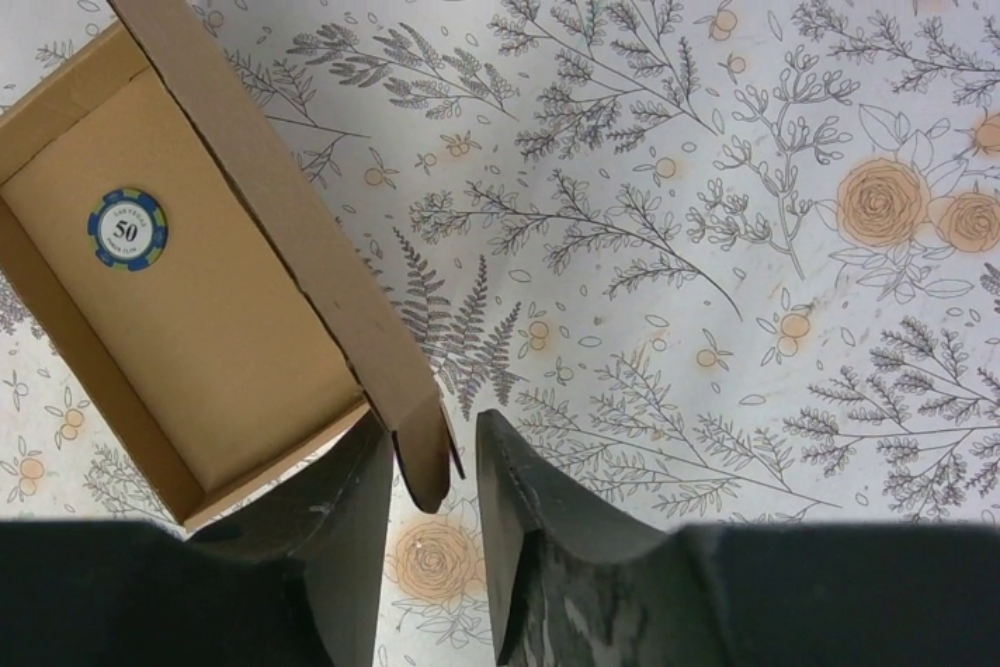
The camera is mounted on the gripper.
**Question:** In a left-right flipped copy of this image, is the gripper to the right or left of the blue poker chip at (127, 221)?
**Answer:** left

**Question:** To open up the sideways distance to the blue poker chip at (127, 221), should the arm shift left or right as seen by the wrist camera?
**Answer:** right

**Question:** For someone facing the lens head-on, which arm, left or right, would have to reach across their body to touch the paper box at (235, 347)?
**Answer:** left

**Question:** Sliding the floral cloth at (677, 200) straight sideways out of the frame, which way is the shorter trip, right or left?
**Answer:** right

